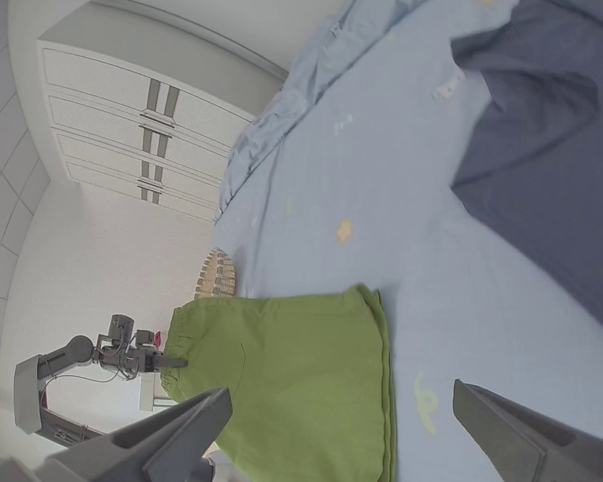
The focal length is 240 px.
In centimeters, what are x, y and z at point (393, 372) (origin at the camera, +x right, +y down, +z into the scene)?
(8.5, 12.3, 19.3)

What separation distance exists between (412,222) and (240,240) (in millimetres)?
646

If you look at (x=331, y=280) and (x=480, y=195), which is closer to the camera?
(x=480, y=195)

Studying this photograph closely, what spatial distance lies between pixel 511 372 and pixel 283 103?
0.838 meters

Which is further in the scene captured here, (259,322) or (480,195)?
(259,322)

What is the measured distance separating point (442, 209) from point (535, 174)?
9.0 cm

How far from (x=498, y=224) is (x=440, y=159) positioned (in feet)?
0.339

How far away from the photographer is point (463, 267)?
0.559 feet

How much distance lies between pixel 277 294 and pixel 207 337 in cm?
17.3

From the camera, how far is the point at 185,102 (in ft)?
4.191

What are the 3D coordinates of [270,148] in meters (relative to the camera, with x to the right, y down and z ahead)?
(-0.115, -0.330, 0.847)

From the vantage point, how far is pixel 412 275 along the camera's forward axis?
0.699ft

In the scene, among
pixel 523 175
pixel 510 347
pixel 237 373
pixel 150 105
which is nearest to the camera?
pixel 510 347

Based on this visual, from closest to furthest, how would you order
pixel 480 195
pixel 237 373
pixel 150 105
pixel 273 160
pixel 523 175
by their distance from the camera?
pixel 523 175
pixel 480 195
pixel 237 373
pixel 273 160
pixel 150 105

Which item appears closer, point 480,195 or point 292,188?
point 480,195

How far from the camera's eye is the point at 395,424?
16.8cm

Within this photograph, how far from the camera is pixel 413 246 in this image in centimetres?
22.3

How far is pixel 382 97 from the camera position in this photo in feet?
1.173

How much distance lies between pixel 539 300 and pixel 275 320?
1.169ft

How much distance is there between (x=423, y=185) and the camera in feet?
0.772

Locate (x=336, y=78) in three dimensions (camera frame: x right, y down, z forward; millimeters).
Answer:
(78, -424, 562)

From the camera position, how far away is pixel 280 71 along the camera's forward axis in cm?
154.4

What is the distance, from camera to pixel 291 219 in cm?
49.7
